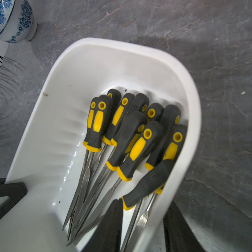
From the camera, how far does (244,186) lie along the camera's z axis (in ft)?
0.324

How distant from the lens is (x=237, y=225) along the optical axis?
0.321 feet

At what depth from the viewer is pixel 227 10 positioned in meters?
0.127

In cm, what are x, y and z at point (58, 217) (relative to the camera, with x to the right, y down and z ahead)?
(-8.9, 11.5, 20.3)

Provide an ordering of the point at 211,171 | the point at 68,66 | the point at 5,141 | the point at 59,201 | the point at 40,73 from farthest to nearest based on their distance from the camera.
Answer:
the point at 5,141, the point at 40,73, the point at 59,201, the point at 68,66, the point at 211,171

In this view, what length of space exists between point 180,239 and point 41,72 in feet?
1.207

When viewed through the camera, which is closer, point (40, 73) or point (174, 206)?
point (174, 206)

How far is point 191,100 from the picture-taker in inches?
2.74

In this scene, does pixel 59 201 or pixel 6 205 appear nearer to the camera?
pixel 6 205

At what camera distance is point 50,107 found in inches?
6.55

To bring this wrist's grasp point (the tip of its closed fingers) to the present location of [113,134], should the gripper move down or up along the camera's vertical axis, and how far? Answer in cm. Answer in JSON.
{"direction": "up", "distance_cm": 4.2}

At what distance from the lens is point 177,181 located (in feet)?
0.221

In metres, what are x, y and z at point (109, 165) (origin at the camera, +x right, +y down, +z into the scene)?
(-0.016, 0.037, 0.145)

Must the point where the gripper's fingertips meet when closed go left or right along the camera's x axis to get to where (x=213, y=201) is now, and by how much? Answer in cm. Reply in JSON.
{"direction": "right", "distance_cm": 6.1}

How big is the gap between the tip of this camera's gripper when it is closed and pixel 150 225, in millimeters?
23

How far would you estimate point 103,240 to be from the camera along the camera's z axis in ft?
0.205

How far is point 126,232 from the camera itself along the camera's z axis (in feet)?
0.464

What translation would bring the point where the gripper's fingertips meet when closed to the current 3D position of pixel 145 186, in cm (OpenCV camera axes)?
(0.4, -0.5, 1.8)

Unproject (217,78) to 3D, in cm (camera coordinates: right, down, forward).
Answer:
(8.6, -4.1, 12.2)

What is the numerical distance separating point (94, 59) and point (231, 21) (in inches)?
5.39

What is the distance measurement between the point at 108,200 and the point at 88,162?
52mm

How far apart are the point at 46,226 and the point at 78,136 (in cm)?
11.2

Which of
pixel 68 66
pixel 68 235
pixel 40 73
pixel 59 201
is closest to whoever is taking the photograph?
pixel 68 66

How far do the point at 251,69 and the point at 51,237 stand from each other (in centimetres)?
27.4

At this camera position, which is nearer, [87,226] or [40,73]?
[87,226]

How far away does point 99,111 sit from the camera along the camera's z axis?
0.509ft

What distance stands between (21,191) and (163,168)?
16.6 centimetres
